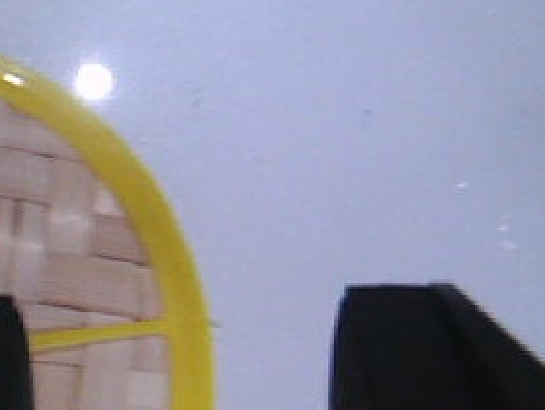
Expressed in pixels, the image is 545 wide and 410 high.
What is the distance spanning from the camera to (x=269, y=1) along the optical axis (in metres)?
0.515

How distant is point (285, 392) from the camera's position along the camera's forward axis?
450 mm

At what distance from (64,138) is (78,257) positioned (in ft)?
0.123

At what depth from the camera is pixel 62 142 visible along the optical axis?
30.6cm

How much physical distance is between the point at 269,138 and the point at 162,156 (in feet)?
0.177

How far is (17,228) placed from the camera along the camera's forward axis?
0.946ft

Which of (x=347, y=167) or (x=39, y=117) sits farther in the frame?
(x=347, y=167)

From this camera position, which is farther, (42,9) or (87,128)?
(42,9)

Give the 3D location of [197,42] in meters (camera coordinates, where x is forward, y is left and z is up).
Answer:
(0.496, 0.037, 0.081)

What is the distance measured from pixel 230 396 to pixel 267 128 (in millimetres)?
128

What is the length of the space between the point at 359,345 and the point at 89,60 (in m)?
0.393

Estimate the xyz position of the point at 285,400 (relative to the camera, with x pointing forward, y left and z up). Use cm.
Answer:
(44.9, -0.5, -8.3)

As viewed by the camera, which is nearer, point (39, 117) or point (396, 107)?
point (39, 117)

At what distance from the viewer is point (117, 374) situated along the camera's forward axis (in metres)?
0.300

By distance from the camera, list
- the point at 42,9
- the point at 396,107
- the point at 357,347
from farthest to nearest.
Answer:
1. the point at 396,107
2. the point at 42,9
3. the point at 357,347

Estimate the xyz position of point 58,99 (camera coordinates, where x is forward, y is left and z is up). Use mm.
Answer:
(311, 67, 33)

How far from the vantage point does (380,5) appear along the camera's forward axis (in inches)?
20.95

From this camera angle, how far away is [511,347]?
10.1 centimetres

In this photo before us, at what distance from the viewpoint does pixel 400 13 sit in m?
0.534

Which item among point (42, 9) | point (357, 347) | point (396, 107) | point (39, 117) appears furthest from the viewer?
point (396, 107)

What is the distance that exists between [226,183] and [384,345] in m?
0.372

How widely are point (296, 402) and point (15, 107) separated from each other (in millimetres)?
205

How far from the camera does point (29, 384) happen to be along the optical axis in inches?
4.26
